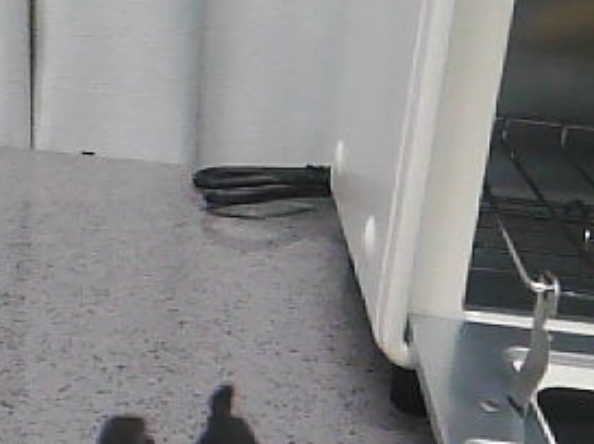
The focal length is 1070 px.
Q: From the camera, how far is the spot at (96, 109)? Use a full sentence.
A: In this image, the depth of the spot at (96, 109) is roughly 66.1 cm.
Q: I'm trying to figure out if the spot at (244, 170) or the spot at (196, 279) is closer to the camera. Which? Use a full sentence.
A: Looking at the spot at (244, 170) and the spot at (196, 279), what sits nearer the lens is the spot at (196, 279).
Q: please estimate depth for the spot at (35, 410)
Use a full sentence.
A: The camera depth at the spot at (35, 410) is 35.9 cm.
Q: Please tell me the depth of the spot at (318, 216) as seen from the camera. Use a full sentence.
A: By my estimate, the spot at (318, 216) is 59.5 cm from the camera.
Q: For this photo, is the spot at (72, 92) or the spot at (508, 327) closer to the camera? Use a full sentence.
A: Measured from the camera, the closer of the spot at (72, 92) and the spot at (508, 327) is the spot at (508, 327).
